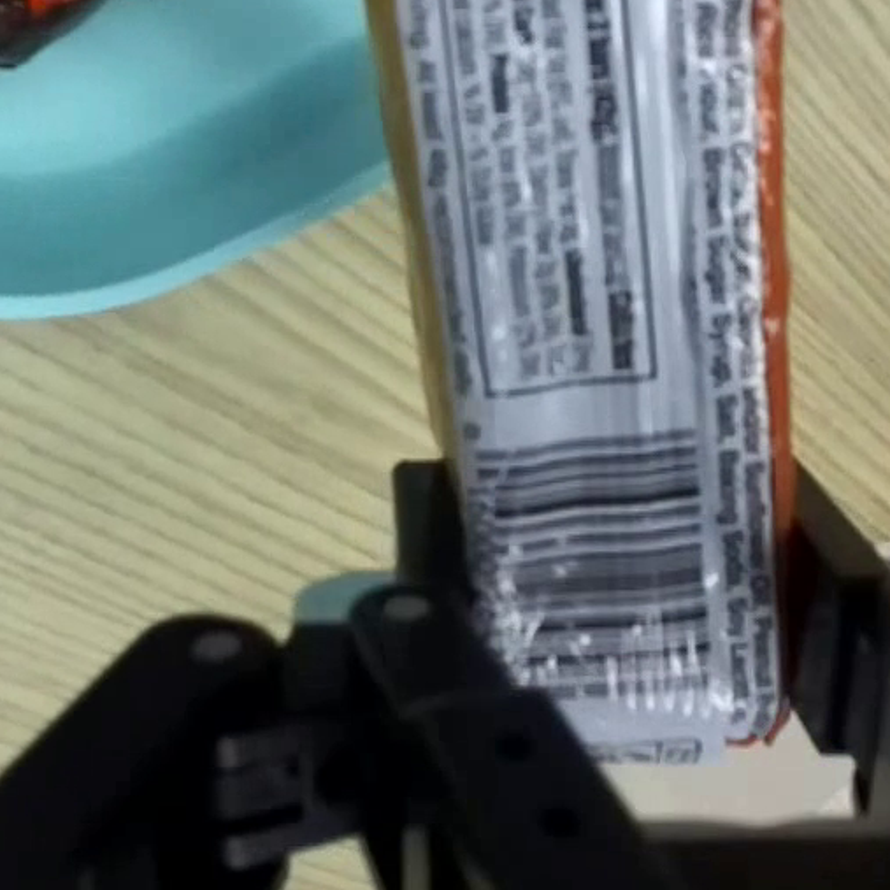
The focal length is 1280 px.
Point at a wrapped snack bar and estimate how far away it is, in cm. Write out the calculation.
Position in the image: (599, 204)
Endpoints: (412, 278), (786, 262)
Apparent size = √((786 − 412)² + (278 − 262)²) = 374 px
Real size ≈ 4.0 cm
Depth = focal length × real size ÷ apparent size = 1280 × 4.0 ÷ 374 = 13.7 cm
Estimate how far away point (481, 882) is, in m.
0.08
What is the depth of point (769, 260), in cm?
13.5
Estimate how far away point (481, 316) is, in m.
0.14
